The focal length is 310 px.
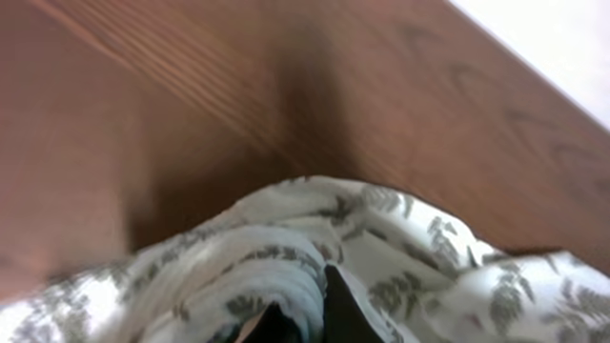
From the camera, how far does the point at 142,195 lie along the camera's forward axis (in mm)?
285

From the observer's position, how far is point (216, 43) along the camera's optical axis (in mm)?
335

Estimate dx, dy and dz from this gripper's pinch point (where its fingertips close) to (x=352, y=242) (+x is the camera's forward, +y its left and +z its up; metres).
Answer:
(0.235, -0.049, -0.041)

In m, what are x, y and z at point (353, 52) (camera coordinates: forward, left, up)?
(0.386, -0.058, 0.149)

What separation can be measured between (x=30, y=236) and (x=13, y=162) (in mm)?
65

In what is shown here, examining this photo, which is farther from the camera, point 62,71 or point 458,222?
point 458,222

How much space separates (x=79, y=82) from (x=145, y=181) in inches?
4.40

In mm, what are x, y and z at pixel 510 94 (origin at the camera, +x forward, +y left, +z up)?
(459, -305, 116)

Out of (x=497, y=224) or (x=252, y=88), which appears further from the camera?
(x=497, y=224)

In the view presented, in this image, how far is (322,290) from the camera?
0.254 feet

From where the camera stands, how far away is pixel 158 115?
0.993ft

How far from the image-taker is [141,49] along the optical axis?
0.310 m

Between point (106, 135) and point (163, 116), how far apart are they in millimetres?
53

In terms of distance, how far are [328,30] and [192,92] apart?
0.184 metres

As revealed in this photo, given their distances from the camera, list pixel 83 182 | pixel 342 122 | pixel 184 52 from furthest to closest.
1. pixel 342 122
2. pixel 184 52
3. pixel 83 182

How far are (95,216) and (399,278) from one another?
30.5 cm

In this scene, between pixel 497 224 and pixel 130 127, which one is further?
pixel 497 224

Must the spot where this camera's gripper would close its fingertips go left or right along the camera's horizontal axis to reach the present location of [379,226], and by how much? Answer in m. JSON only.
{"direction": "right", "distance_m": 0.081}

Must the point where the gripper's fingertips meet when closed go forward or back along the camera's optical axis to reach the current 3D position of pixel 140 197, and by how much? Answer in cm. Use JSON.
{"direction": "forward", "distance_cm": 18.9}

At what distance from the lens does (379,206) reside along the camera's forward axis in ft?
1.125

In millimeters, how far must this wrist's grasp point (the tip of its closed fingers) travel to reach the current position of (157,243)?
233

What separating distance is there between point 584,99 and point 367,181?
0.413 metres

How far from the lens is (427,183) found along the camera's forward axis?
384mm

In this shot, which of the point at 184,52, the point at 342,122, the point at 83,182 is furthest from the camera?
the point at 342,122

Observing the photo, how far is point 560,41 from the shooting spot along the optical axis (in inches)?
16.89

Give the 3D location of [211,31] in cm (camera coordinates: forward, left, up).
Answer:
(33.5, 10.4, 15.3)

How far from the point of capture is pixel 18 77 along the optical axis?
0.273m
